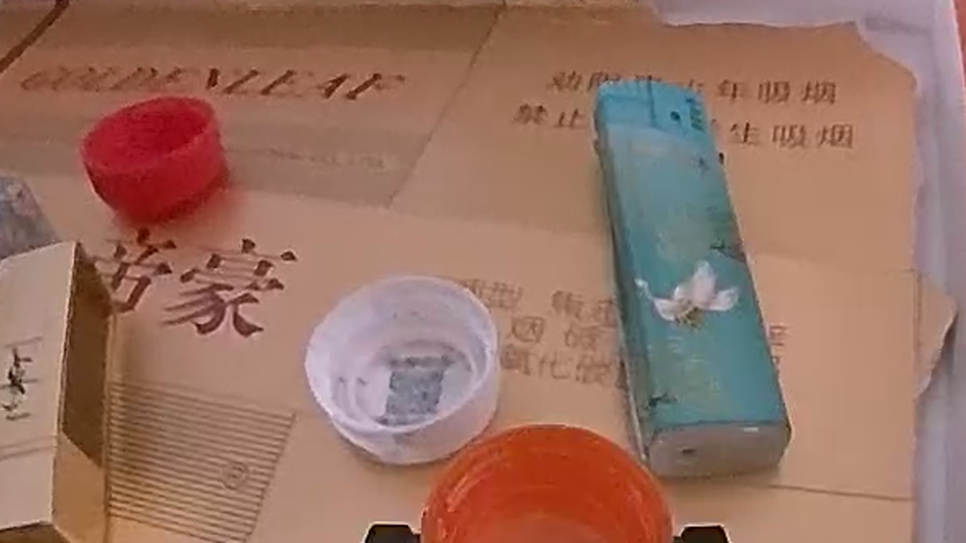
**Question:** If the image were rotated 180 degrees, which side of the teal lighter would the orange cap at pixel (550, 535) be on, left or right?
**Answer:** right

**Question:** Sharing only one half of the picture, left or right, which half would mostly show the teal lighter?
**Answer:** right

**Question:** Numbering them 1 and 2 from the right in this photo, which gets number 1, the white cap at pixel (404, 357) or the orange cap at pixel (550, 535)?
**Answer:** the orange cap

